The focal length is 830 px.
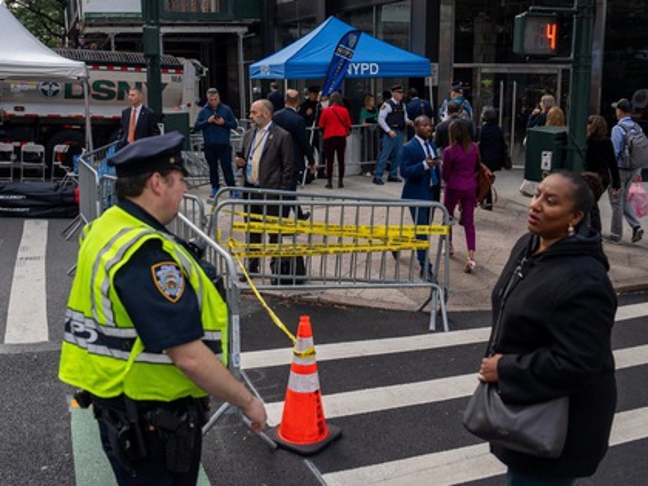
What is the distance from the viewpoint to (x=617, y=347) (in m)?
7.34

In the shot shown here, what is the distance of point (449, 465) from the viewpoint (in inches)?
196

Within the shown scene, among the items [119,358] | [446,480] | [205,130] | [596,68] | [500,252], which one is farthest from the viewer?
[596,68]

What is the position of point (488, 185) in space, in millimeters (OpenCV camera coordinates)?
(1988, -691, 10141)

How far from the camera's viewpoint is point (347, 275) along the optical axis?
9563 mm

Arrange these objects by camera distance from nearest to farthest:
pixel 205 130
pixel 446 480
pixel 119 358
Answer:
pixel 119 358 → pixel 446 480 → pixel 205 130

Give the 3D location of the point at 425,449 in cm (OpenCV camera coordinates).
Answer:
(62, 128, 516)

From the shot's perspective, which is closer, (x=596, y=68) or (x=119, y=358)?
(x=119, y=358)

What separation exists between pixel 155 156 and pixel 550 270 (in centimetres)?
148

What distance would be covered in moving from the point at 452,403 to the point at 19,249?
6.94 m

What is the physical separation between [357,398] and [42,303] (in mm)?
3838

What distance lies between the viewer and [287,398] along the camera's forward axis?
16.8 feet

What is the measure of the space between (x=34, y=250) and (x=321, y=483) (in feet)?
23.5

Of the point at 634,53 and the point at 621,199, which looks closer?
the point at 621,199

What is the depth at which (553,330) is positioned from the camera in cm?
299

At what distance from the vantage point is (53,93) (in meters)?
18.3

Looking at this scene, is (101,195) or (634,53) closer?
(101,195)

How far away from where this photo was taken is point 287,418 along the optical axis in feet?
16.9

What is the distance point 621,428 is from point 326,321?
3.09 metres

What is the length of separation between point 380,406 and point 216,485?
5.13ft

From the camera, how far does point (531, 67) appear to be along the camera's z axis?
18749mm

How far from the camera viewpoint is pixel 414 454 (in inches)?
200

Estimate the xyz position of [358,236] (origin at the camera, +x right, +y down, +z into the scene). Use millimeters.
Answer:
(335, -59, 8064)
